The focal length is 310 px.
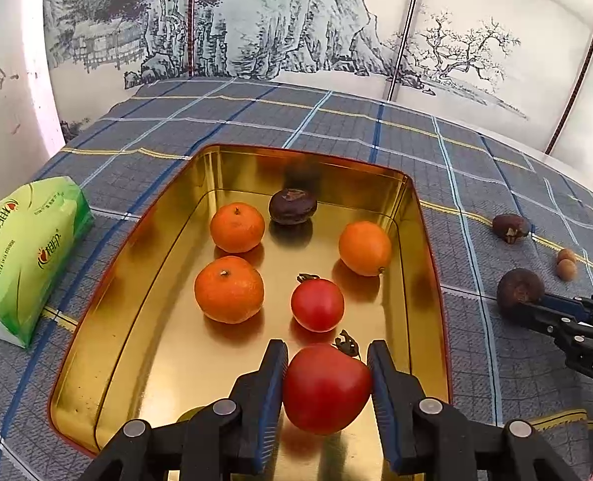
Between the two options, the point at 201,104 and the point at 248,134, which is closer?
the point at 248,134

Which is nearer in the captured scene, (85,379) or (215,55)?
(85,379)

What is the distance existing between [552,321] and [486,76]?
69.5 cm

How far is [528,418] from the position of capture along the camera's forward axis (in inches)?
5.22

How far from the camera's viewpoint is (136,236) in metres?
0.166

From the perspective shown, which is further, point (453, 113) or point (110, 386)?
point (453, 113)

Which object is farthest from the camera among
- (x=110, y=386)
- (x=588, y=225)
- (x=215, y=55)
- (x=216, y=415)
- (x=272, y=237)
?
(x=215, y=55)

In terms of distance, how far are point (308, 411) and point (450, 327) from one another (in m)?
0.142

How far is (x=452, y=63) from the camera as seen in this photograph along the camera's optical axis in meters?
0.577

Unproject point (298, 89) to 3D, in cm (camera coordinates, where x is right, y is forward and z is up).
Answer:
(-0.3, 55.1, 29.8)

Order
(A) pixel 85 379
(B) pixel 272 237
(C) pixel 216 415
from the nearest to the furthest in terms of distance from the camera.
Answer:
(C) pixel 216 415 < (A) pixel 85 379 < (B) pixel 272 237

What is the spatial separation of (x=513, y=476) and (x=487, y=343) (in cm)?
16.4

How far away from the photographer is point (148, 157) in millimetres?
327

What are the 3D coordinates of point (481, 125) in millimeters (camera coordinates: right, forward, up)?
(472, 657, 317)

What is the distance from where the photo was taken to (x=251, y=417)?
72 millimetres

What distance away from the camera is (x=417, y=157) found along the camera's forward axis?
1.230 feet

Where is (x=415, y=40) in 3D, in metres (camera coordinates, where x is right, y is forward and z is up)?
(0.260, 0.566, 0.478)

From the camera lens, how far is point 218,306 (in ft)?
0.530

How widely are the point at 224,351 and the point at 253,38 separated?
2.258 ft

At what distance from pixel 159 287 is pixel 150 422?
0.302 feet

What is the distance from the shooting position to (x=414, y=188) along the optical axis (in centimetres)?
21.9

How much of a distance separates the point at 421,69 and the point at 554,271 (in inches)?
22.90

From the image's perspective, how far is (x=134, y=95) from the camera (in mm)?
528
